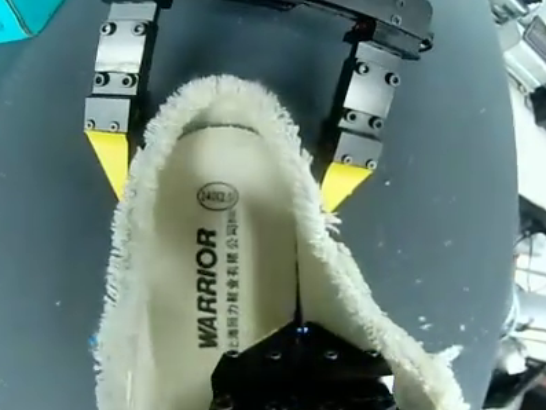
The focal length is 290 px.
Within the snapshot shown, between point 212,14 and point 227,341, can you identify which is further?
point 212,14

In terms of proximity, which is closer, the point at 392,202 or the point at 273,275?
the point at 273,275

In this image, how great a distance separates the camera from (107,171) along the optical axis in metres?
0.104

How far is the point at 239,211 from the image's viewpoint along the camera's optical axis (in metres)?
0.121

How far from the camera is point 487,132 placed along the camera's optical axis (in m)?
0.204

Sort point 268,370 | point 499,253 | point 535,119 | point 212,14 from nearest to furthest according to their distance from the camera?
point 268,370 → point 212,14 → point 499,253 → point 535,119

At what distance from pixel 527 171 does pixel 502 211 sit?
1.837 metres

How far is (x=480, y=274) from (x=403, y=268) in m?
0.085

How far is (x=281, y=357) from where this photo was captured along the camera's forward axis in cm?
8.2

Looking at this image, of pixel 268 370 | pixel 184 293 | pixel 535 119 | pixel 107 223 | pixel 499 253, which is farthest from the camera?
pixel 535 119

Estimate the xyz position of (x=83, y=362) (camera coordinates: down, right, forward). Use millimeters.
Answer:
(81, -105, 115)

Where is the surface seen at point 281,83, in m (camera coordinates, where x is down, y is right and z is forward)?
(-0.071, 0.004, 0.159)

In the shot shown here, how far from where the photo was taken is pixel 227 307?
11.2 cm

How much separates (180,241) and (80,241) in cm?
6.3

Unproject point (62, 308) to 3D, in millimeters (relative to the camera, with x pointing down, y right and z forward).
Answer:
(52, -113, 117)

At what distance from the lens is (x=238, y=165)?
0.397 ft

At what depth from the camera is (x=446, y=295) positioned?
0.558 feet

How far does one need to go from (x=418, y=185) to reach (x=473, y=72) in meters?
0.159

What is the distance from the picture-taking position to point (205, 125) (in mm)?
116

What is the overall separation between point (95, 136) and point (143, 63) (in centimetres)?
3.3

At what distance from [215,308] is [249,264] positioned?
2.3 centimetres

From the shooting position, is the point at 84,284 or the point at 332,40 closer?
the point at 84,284

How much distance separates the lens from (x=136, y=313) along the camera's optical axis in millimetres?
92
